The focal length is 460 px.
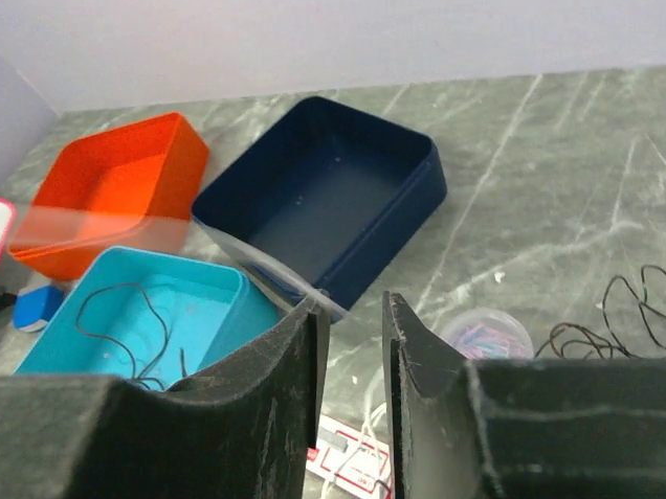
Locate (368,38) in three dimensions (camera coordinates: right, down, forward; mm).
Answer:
(40, -239, 509)

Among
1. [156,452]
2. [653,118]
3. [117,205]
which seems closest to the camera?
[156,452]

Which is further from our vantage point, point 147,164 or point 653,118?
point 147,164

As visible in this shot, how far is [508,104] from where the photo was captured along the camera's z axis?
45.8 cm

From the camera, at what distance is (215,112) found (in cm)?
64.9

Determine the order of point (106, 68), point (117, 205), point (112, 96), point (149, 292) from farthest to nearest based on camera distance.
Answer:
point (112, 96) → point (106, 68) → point (117, 205) → point (149, 292)

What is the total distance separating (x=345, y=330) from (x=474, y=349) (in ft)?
0.412

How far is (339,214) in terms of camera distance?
17.89 inches

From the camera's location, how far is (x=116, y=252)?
0.462 metres

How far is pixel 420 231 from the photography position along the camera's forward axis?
1.342ft

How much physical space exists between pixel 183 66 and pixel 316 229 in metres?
0.355

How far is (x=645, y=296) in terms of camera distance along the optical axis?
306 mm

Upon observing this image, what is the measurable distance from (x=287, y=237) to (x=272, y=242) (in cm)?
1.6

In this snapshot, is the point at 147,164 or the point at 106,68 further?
the point at 106,68

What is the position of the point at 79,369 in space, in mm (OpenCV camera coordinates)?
(-242, 115, 455)

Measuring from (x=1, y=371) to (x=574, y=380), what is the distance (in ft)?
1.991

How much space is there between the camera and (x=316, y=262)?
431 millimetres

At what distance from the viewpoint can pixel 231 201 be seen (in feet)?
1.579

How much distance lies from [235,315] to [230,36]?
38.3 centimetres

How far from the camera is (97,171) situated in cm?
64.7

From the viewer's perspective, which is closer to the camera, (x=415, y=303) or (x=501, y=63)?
(x=415, y=303)

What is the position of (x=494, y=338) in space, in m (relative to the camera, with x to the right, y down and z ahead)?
(0.103, 0.056, 0.281)

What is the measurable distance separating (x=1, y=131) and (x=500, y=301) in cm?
81.6
